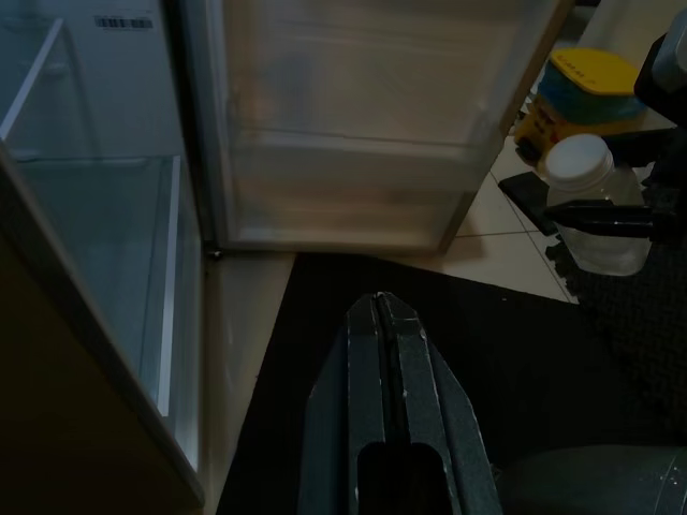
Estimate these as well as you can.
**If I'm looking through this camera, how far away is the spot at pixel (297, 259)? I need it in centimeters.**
Approx. 91.8 centimeters

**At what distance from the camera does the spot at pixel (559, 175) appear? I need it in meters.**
Approx. 0.328 meters

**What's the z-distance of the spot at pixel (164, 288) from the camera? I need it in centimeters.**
Approx. 53.4 centimeters

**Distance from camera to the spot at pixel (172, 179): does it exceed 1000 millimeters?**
No

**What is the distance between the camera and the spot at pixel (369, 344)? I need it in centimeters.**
Approx. 8.0 centimeters

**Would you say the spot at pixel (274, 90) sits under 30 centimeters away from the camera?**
No

